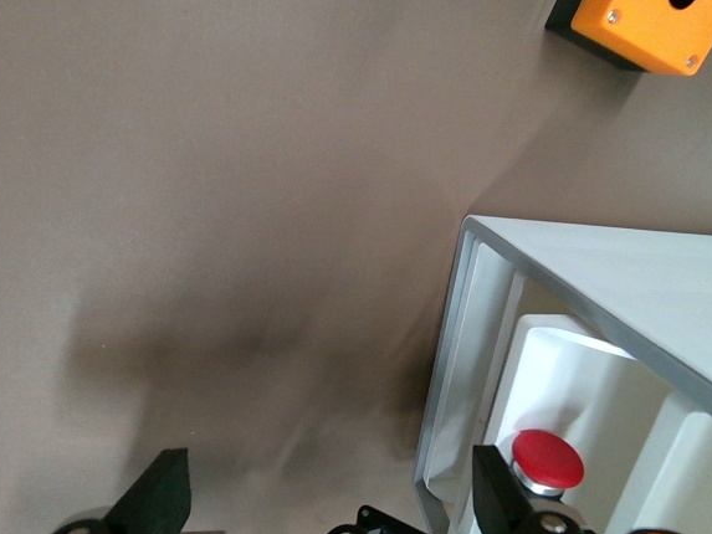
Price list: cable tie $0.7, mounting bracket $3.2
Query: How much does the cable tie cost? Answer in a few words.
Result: $0.7 for the cable tie
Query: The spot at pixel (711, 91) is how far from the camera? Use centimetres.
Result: The depth is 36.8 centimetres.
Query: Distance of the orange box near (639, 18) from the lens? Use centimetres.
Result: That's 27.4 centimetres.
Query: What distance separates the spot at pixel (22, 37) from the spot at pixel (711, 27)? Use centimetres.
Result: About 40.2 centimetres.
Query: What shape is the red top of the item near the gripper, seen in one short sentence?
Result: It is round, like a shallow dome.
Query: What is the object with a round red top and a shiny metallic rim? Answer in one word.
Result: Button
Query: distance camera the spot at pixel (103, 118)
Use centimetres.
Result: 30.5 centimetres from the camera.
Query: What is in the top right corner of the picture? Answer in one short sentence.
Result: It is part of an orange box with a black base and screws in its top.
